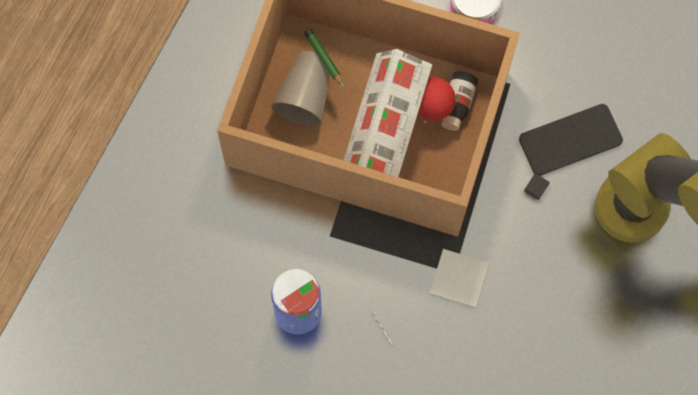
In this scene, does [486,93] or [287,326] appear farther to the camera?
[486,93]

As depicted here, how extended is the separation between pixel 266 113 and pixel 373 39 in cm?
22.3

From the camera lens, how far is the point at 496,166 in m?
2.44

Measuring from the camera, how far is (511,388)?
2.33 m

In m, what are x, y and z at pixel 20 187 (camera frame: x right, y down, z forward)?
(-0.749, -0.023, 3.367)

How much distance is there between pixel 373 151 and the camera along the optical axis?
2311 mm

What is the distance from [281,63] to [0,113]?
1163 millimetres

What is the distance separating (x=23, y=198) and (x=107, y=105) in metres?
0.29

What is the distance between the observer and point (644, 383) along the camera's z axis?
2.33m

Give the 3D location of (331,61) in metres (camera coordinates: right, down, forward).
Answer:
(-0.029, -0.221, 2.396)

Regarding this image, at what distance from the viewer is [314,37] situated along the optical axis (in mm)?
2409

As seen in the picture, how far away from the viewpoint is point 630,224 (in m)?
2.38

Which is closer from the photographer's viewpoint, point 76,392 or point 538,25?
point 76,392

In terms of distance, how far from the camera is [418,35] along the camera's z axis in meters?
2.43

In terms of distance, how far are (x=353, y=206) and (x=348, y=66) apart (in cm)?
24.5

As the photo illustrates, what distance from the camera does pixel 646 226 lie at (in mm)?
2374

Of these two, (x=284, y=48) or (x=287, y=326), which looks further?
(x=284, y=48)
